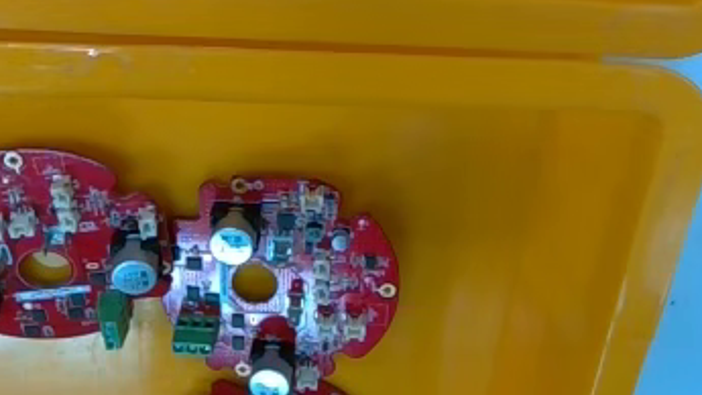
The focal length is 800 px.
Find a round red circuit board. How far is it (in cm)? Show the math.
Pixel: (326, 284)
Endpoints: (175, 251), (396, 307)
Apparent span = sqrt((396 - 175)^2 + (307 - 251)^2) = 228 px
Real span: about 8.6 cm
Depth = focal length * real span / apparent span = 800 * 8.6 / 228 = 30.2 cm
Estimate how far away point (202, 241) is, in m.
0.293
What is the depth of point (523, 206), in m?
0.304
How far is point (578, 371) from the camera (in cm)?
27.0
